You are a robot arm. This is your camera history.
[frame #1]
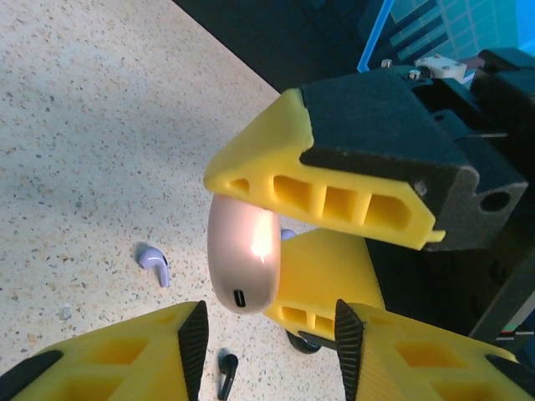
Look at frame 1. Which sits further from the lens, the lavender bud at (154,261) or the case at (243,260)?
The lavender bud
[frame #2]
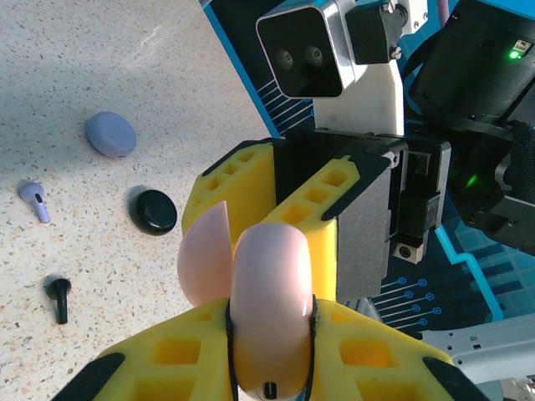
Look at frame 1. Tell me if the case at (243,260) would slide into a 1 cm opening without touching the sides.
No
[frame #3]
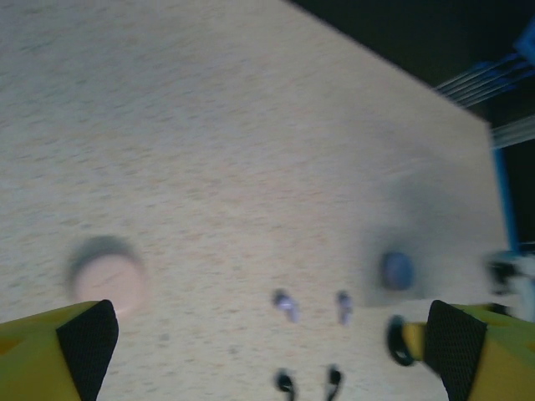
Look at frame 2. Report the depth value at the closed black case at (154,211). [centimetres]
About 32.5 cm
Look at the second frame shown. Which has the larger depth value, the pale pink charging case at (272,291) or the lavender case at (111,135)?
The lavender case
